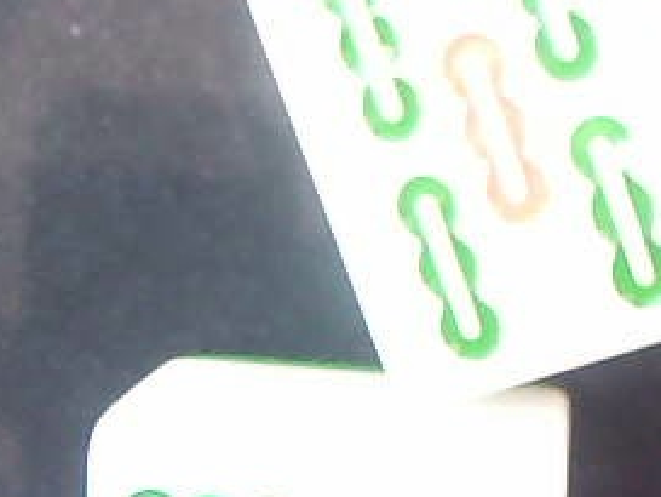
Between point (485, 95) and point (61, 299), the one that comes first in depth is point (485, 95).
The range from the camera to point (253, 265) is 12.1 cm.
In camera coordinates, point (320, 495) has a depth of 9.7 cm.
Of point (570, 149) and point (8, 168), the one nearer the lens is point (570, 149).
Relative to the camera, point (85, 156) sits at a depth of 12.3 cm.
